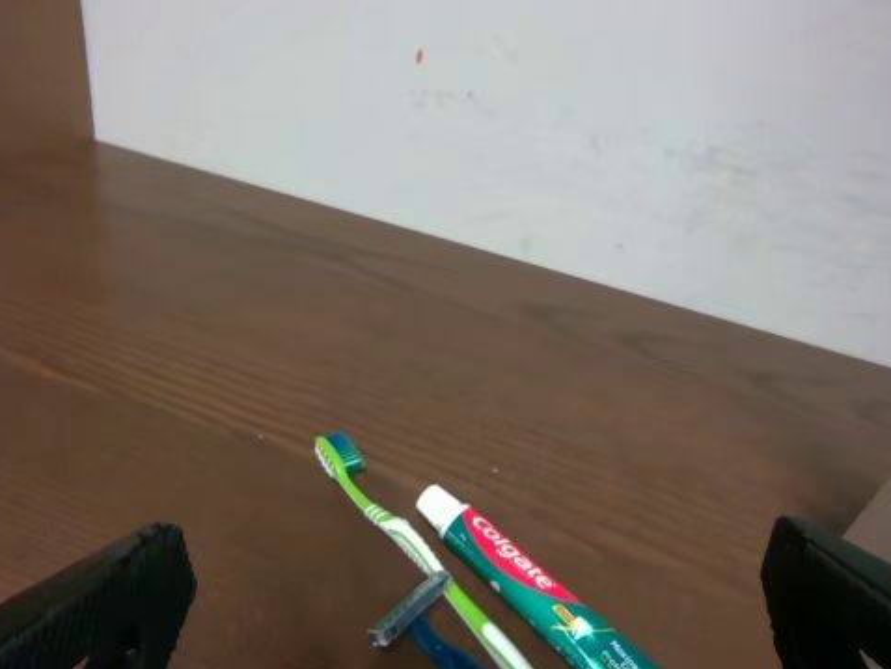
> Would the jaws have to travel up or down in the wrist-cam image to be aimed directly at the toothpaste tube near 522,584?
down
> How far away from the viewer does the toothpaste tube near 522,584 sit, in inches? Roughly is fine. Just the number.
11
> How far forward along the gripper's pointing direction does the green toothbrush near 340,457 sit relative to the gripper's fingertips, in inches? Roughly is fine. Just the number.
8
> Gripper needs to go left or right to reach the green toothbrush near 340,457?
left
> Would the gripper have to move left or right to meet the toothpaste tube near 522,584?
right
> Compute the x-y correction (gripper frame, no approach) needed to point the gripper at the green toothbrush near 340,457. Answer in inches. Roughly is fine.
3 left, then 5 down
